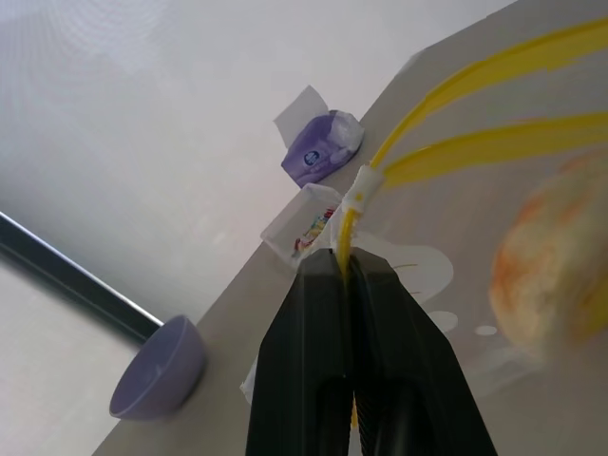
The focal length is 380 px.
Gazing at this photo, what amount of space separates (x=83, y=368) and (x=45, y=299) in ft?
0.523

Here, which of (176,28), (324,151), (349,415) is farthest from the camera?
(176,28)

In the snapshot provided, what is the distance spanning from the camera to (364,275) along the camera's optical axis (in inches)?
2.98

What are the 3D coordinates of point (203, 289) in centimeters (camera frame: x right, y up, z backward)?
(-24.3, -13.6, -87.4)

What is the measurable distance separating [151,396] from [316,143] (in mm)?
427

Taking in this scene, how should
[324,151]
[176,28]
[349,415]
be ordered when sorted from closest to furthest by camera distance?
[349,415] < [324,151] < [176,28]

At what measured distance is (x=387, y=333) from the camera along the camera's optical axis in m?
0.063

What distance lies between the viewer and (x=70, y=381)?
0.749 m

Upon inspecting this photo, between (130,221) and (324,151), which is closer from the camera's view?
(324,151)

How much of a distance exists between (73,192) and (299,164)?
49.5 cm

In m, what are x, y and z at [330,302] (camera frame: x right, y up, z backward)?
(0.004, -0.013, -0.068)

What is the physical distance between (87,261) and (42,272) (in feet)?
0.358

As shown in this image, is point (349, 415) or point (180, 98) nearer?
point (349, 415)

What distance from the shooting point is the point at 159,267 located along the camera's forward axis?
2.747ft

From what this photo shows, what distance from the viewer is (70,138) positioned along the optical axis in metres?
0.757

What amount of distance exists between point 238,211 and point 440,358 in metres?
0.840

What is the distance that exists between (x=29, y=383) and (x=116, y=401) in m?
0.394

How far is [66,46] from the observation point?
2.325ft

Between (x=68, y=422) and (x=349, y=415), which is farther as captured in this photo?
(x=68, y=422)

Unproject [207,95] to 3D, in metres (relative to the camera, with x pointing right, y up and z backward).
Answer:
(-0.214, 0.285, -0.795)

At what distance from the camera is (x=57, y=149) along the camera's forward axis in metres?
0.759

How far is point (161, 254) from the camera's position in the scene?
0.835 m

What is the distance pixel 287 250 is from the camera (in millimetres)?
506
